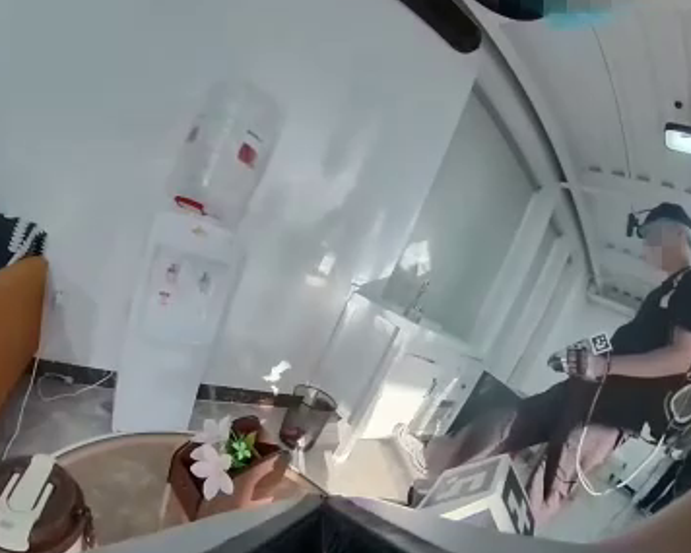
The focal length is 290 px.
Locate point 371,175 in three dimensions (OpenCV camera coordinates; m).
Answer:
(0.138, -0.531, 1.564)

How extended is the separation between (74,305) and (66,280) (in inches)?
4.27

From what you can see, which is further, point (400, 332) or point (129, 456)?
point (400, 332)

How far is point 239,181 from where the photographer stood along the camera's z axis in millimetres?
989

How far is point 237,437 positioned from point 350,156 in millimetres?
1395

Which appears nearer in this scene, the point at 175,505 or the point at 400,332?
the point at 175,505

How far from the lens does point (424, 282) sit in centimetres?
218.3

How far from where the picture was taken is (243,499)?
1.096ft

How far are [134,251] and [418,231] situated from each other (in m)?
1.69

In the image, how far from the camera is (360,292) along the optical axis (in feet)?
5.48

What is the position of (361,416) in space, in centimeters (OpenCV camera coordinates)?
(9.0, 67.6, 131.4)

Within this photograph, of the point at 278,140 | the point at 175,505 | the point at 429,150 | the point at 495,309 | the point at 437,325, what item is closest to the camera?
the point at 175,505

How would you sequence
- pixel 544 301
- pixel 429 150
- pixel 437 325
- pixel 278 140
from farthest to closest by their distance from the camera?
pixel 544 301
pixel 437 325
pixel 429 150
pixel 278 140

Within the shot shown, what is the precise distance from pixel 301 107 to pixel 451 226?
141.3 centimetres

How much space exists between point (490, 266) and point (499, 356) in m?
1.35

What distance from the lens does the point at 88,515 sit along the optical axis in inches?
4.98

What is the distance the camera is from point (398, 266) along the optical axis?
6.629 feet

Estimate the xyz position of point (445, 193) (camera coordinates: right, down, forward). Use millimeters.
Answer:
(710, -613, 2113)

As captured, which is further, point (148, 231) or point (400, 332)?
point (400, 332)

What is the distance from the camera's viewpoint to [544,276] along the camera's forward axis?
352.5cm

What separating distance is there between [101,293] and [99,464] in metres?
0.91

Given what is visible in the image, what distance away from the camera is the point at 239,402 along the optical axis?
4.636ft

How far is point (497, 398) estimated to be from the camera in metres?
1.91
